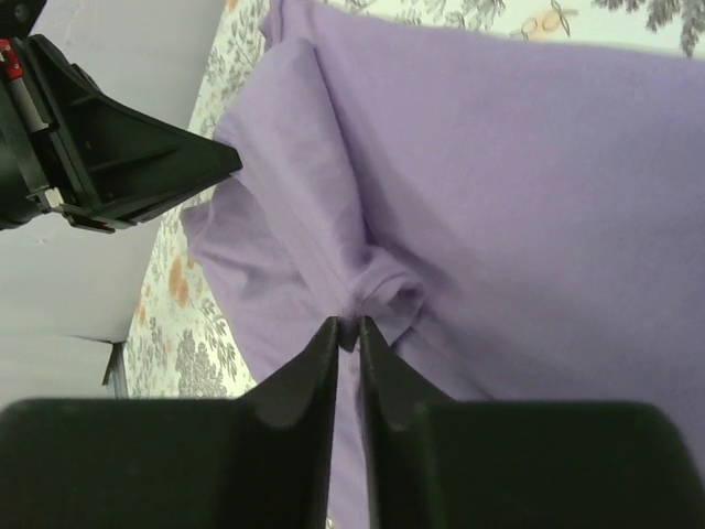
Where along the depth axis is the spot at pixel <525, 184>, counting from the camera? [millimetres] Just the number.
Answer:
157
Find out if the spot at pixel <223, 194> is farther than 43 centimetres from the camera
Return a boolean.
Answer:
False
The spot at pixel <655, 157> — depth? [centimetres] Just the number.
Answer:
12.5
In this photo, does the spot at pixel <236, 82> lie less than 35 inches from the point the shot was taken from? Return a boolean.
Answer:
True
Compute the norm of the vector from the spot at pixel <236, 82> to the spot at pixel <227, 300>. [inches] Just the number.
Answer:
8.9
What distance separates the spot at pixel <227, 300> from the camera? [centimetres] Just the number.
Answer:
30.1
